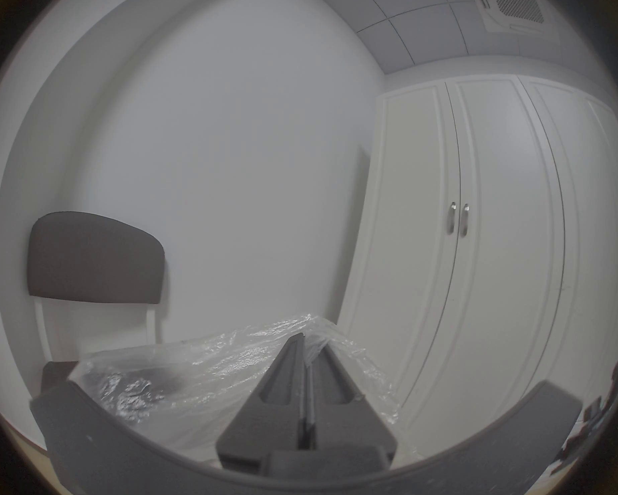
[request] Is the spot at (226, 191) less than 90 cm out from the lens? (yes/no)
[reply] yes
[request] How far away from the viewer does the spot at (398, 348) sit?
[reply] 53.8 cm
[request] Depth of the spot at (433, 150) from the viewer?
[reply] 55.1 cm
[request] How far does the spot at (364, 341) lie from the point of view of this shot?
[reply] 63.6 cm
